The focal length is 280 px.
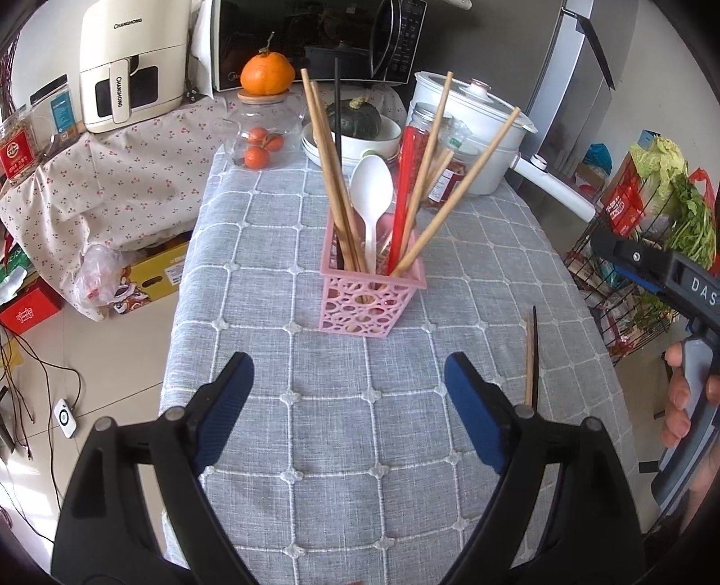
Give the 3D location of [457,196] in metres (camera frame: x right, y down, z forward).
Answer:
(0.074, -0.058, 0.170)

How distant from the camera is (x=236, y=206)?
0.346m

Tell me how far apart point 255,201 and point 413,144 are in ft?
0.809

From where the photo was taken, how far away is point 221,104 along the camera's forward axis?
1.345 feet

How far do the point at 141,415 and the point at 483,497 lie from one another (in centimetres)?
61.4

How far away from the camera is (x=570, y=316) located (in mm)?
325

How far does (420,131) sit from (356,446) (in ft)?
1.286

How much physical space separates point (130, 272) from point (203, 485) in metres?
0.509

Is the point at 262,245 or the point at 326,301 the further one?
the point at 262,245

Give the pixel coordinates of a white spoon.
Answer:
[371, 198]

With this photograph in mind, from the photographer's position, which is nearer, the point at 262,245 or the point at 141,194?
the point at 262,245

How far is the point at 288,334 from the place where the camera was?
25.7 centimetres

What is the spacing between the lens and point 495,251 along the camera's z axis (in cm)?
38.1

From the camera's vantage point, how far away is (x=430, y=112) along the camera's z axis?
31.8 centimetres

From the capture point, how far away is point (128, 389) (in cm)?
43.2

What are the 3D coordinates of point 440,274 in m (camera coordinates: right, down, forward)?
(0.115, -0.011, 0.333)

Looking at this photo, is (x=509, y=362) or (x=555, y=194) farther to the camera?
(x=555, y=194)

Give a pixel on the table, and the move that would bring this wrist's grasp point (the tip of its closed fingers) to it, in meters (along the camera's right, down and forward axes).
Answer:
(270, 342), offset (-0.072, 0.021, 0.118)

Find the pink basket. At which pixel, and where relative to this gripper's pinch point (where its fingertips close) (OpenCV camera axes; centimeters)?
[372, 295], offset (1.9, -2.6, 7.9)

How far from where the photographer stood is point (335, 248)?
21.1 cm
